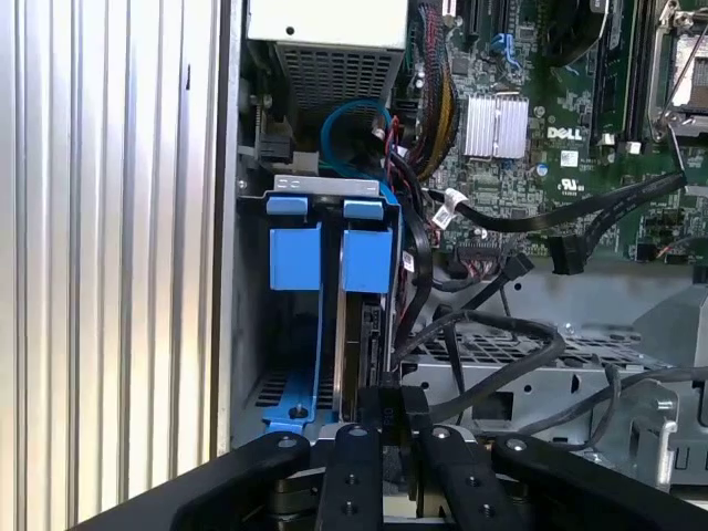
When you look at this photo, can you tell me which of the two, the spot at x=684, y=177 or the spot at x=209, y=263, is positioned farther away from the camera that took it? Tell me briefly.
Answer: The spot at x=209, y=263 is deeper.
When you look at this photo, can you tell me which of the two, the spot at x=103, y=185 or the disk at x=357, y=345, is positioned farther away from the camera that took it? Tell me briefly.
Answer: The spot at x=103, y=185 is deeper.
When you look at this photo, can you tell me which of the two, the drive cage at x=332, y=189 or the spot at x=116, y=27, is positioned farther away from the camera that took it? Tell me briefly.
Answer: The spot at x=116, y=27 is deeper.
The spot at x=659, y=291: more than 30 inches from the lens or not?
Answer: nope
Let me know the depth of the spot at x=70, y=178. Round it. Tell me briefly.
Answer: The depth is 13 inches.
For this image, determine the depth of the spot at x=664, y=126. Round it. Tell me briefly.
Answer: Somewhere near 13 inches.
